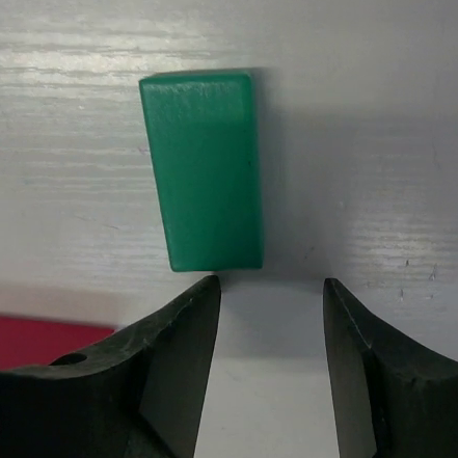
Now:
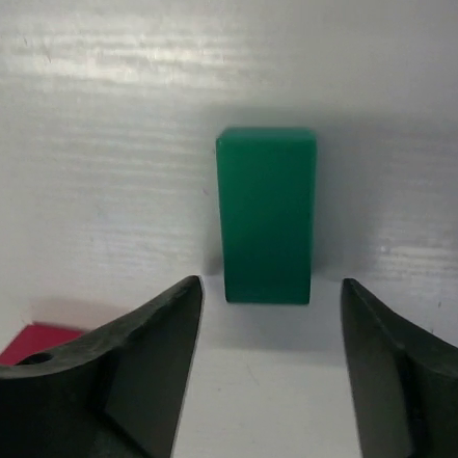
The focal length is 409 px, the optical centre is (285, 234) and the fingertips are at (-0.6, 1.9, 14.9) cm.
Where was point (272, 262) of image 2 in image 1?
[216, 221]
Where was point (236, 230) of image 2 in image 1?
[172, 186]
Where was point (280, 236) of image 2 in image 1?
[222, 190]
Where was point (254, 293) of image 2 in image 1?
[202, 260]
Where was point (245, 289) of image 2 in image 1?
[191, 255]
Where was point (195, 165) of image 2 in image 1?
[126, 120]
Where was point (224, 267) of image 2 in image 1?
[164, 230]
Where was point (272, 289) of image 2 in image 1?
[220, 253]
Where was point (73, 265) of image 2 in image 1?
[7, 244]
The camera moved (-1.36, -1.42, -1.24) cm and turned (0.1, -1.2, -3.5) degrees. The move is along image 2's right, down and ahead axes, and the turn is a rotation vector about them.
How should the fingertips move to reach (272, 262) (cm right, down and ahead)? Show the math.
In image 1: (216, 221)
Lens distortion: small
With the camera's turn undone = (216, 221) rotated by (-0.1, 1.2, 3.5) degrees = (226, 218)
Parallax in x = 226 - 272 = -46 px
Pixels from centre = 226 - 285 = -59 px
Depth = (focal length * move right - pixels from centre * move ahead) / parallax = (409 * (-1.36) - (-59) * (-1.24)) / (-46) = (-556.24 - 73.16) / (-46) = -629.4 / (-46) = 13.7 cm
Right of the camera = (x - centre x) * depth / focal length = (272 - 285) * 13.7 / 409 = -0.4 cm
Down from the camera = (y - centre y) * depth / focal length = (262 - 234) * 13.7 / 409 = 0.9 cm
From the fingertips = (right, down, depth) - fingertips = (-0.4, 0.9, 13.7) - (-0.6, 1.9, 14.9) = (0.2, -1.0, -1.2) cm
Would the fingertips close on that exact spot? maybe
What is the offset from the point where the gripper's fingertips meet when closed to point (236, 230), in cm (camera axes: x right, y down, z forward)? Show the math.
In image 1: (172, 186)
Lens distortion: small
With the camera's turn undone = (172, 186) rotated by (-0.1, 1.2, 3.5) degrees = (184, 180)
Parallax in x = 184 - 236 = -52 px
Pixels from centre = 184 - 285 = -101 px
Depth = (focal length * move right - pixels from centre * move ahead) / parallax = (409 * (-1.36) - (-101) * (-1.24)) / (-52) = (-556.24 - 125.24) / (-52) = -681.48 / (-52) = 13.1 cm
Right of the camera = (x - centre x) * depth / focal length = (236 - 285) * 13.1 / 409 = -1.6 cm
Down from the camera = (y - centre y) * depth / focal length = (230 - 234) * 13.1 / 409 = -0.1 cm
From the fingertips = (right, down, depth) - fingertips = (-1.6, -0.1, 13.1) - (-0.6, 1.9, 14.9) = (-1.0, -2.0, -1.8) cm
Would the fingertips close on that exact spot? no
